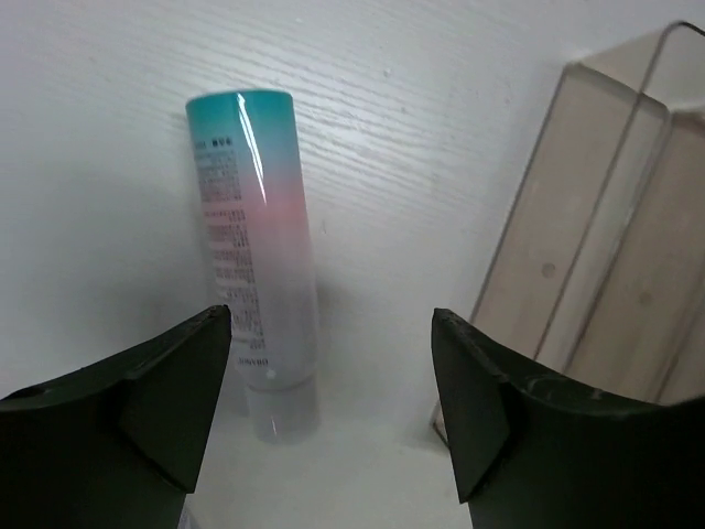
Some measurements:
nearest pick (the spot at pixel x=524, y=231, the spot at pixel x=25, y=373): spot at pixel x=25, y=373
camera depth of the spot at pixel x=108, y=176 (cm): 20
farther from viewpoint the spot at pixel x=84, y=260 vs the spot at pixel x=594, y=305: spot at pixel x=594, y=305
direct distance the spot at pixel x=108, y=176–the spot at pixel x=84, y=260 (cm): 4
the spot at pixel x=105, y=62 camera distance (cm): 19
